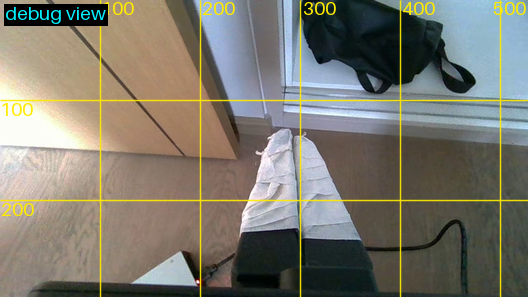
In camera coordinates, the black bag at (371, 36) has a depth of 29.3 inches.
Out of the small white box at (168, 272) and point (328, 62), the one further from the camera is point (328, 62).
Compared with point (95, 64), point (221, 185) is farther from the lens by 12.5 inches.
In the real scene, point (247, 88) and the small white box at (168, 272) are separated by 18.7 inches, point to point.
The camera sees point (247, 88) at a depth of 25.6 inches.
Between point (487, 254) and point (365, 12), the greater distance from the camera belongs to point (365, 12).
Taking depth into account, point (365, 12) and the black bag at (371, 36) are 2.7 inches apart.
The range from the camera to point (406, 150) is 29.9 inches.
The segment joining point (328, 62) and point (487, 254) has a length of 25.3 inches.
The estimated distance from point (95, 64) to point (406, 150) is 30.2 inches.
